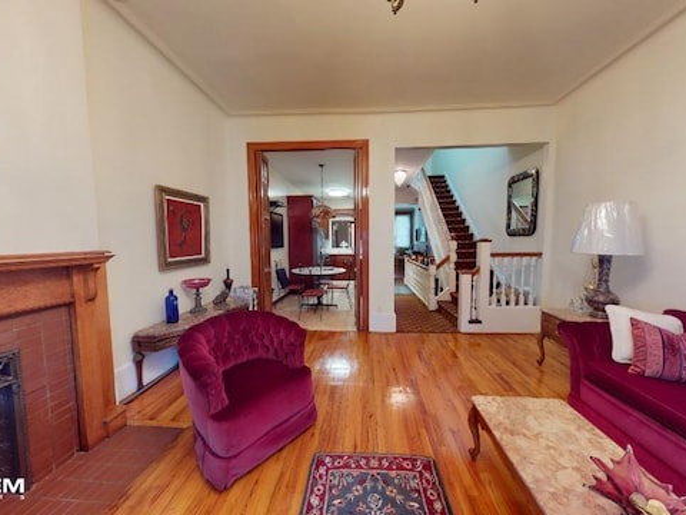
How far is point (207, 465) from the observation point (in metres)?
1.56

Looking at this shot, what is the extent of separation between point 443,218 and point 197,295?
4.74 metres

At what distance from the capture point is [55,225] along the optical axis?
67.7 inches

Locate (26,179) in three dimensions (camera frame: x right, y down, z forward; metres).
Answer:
(-1.66, -0.41, 1.59)

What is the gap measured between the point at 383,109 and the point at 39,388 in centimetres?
399

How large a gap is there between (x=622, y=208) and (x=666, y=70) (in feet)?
3.63

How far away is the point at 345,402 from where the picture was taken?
2.31 metres

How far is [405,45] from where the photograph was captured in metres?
2.49

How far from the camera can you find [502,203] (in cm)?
474

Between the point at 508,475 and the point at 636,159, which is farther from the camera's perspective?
the point at 636,159

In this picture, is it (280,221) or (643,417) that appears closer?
(643,417)

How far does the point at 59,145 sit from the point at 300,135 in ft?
8.49

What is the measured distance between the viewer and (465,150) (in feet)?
19.6

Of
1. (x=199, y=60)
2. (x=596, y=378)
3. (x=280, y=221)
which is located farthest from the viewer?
(x=280, y=221)

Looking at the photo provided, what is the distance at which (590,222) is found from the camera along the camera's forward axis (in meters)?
2.32

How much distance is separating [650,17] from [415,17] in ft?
5.89

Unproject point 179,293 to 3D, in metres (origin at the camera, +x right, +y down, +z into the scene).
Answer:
(-1.63, 0.37, 2.97)

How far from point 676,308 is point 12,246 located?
426 centimetres

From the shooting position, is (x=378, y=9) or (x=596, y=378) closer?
(x=596, y=378)

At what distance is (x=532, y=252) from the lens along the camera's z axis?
3.85 meters

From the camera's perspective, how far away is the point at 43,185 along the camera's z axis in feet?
5.45

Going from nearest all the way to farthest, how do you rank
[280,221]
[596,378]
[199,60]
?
[596,378] < [199,60] < [280,221]

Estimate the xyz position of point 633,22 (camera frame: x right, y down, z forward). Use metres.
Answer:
(2.27, -1.83, 2.17)
